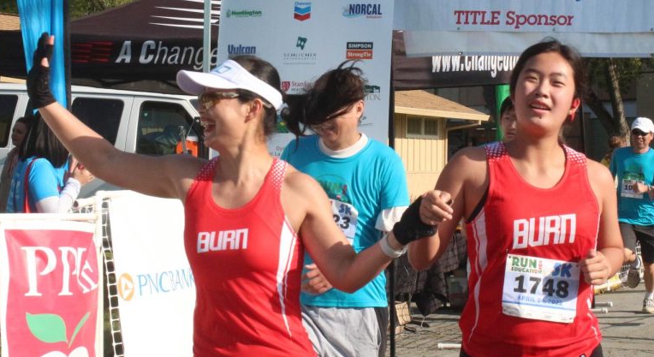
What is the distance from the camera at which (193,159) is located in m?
5.99

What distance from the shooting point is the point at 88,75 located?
1876 cm

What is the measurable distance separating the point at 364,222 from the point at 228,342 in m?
2.92

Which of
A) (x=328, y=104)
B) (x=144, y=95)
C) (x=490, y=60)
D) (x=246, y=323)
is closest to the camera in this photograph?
(x=246, y=323)

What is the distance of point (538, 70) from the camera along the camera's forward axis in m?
6.07

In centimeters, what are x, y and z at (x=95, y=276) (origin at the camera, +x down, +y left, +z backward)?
(58, 136, -1056)

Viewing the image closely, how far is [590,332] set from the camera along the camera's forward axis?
20.1 feet

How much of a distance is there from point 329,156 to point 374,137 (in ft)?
14.5

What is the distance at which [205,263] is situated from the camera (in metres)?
5.48

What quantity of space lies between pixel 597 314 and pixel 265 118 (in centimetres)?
1371

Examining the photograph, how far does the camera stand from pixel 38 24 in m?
10.0

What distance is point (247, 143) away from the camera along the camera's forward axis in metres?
5.77

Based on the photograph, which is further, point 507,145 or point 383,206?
point 383,206

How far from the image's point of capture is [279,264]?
546 centimetres

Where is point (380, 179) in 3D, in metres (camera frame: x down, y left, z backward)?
(0.00, -0.25, -8.32)

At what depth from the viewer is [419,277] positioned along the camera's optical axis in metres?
17.2

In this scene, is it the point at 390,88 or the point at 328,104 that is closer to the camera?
the point at 328,104

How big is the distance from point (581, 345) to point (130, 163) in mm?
1628

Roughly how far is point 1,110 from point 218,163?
18572 millimetres

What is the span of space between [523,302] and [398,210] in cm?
232

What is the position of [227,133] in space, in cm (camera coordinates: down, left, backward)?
(-14, 32, -570)

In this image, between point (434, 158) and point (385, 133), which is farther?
point (434, 158)

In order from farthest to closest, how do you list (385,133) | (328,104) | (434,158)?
1. (434,158)
2. (385,133)
3. (328,104)
